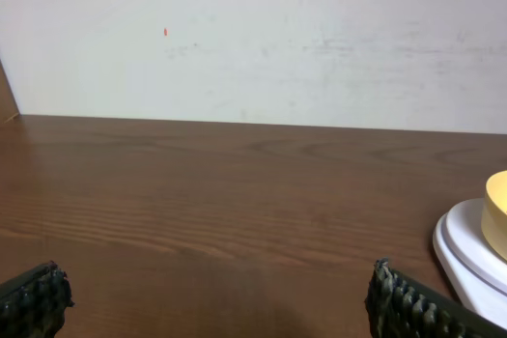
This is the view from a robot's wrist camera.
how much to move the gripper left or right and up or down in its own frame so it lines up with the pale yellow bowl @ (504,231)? right 0.235m; down 0.083m
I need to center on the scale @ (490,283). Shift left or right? right
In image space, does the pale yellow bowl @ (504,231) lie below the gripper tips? no
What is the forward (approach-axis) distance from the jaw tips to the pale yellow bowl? 0.140m
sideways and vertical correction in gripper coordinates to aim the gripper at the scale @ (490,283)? right 0.223m; down 0.122m
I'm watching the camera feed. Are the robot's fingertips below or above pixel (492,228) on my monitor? below
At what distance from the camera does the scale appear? 0.257m
